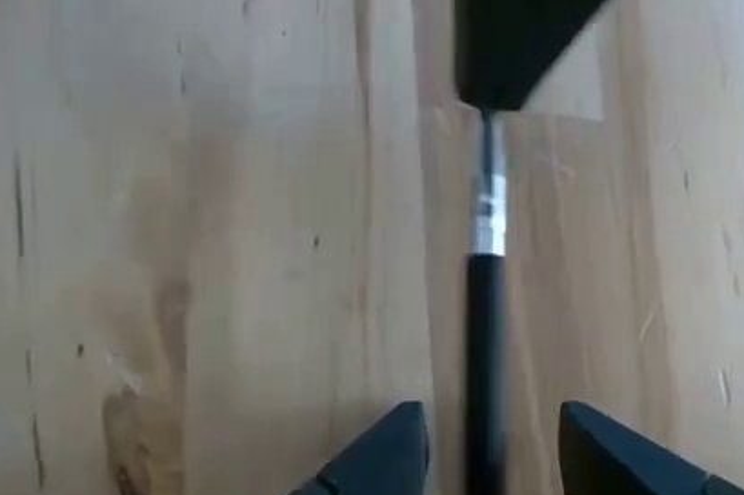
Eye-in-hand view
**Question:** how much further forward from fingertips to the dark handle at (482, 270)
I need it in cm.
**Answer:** I'd say 1.6 cm.

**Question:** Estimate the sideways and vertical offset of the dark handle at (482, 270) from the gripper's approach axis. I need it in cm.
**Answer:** You'd move 0.3 cm left and 2.5 cm up.

